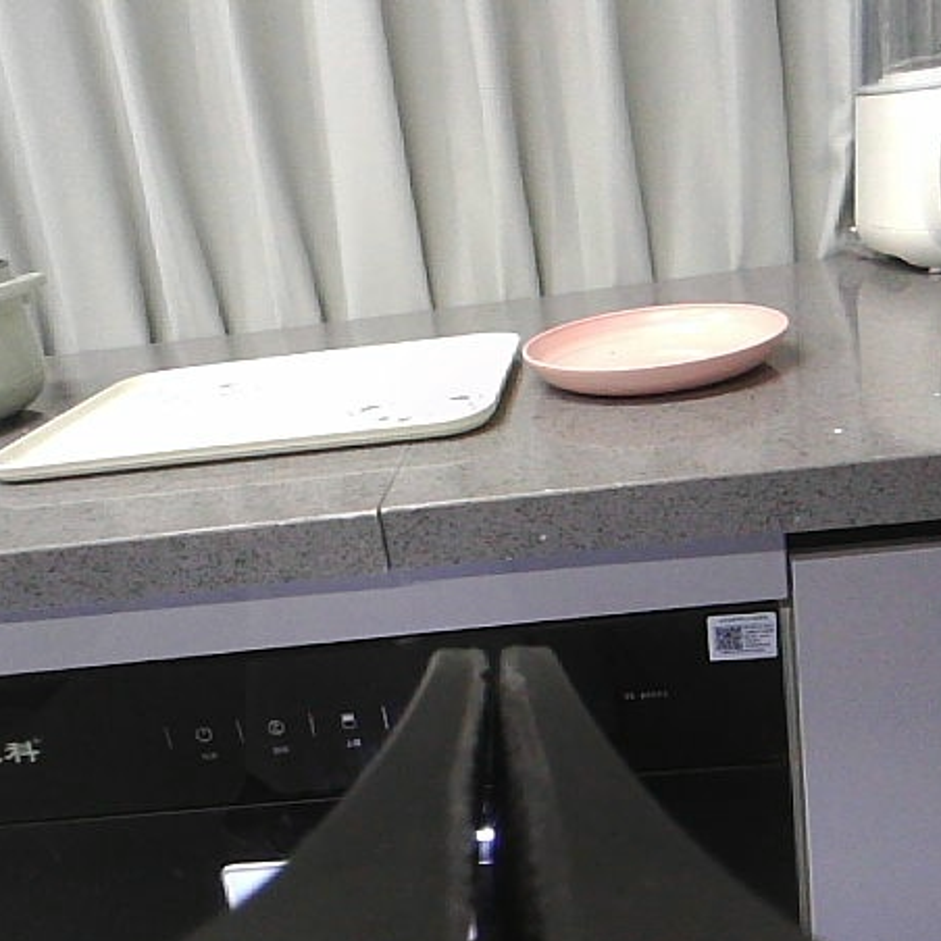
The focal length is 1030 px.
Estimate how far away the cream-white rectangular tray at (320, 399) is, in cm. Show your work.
Physical size: about 37.7 cm
Opposite edges: (30, 431), (504, 379)
Size in pixels = sqrt((504 - 30)^2 + (431 - 379)^2) = 477 px
Distance from the camera = focal length * physical size / size in pixels = 1030 * 37.7 / 477 = 81.4 cm
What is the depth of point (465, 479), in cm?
61.6
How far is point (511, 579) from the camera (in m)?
0.611
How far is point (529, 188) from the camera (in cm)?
115.9
